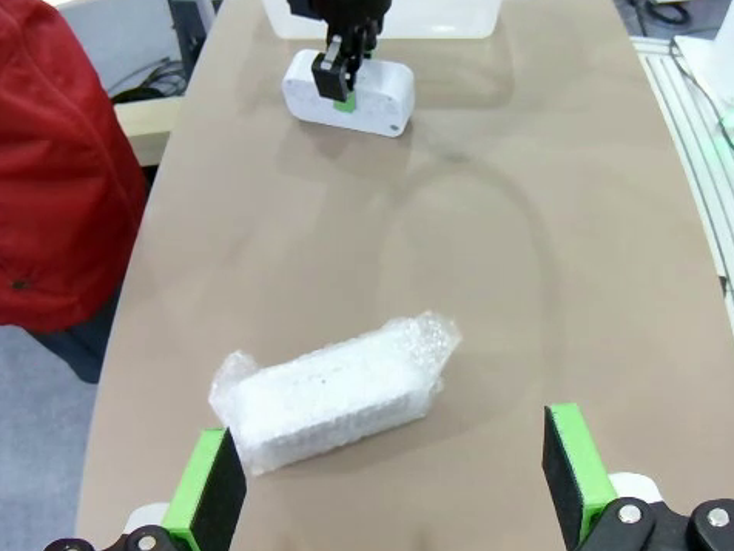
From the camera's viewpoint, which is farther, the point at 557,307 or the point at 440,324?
the point at 557,307

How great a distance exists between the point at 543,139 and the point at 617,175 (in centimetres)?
9.1

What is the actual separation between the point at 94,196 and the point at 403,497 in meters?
0.490

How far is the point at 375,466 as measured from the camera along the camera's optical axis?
0.429m

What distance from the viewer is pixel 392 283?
512 millimetres

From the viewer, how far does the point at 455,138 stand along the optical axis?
598 mm

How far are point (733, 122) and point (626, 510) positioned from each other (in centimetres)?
92.1

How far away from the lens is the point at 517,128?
600mm

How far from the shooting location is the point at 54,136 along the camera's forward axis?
1.762ft

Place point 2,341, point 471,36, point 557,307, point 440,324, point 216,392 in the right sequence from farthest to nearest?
point 2,341 → point 471,36 → point 557,307 → point 440,324 → point 216,392

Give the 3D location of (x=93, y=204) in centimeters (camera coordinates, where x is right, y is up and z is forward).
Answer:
(-33.0, 8.5, 61.7)

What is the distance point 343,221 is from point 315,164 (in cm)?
8.3

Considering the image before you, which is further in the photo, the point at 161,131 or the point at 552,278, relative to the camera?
the point at 161,131

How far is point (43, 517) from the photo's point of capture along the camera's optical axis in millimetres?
1269

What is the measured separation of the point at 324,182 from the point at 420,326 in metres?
0.236

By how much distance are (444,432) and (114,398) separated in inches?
11.64

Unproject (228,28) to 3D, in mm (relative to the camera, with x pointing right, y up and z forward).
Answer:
(-200, 353, 735)

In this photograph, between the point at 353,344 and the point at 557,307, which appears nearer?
the point at 353,344

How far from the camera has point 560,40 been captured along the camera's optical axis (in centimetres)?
67.9

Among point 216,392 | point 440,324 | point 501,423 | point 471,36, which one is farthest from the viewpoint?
point 471,36

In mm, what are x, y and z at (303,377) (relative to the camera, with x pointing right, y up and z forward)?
(-45, -71, 387)

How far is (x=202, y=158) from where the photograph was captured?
23.94 inches

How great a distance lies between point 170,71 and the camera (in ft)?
6.625
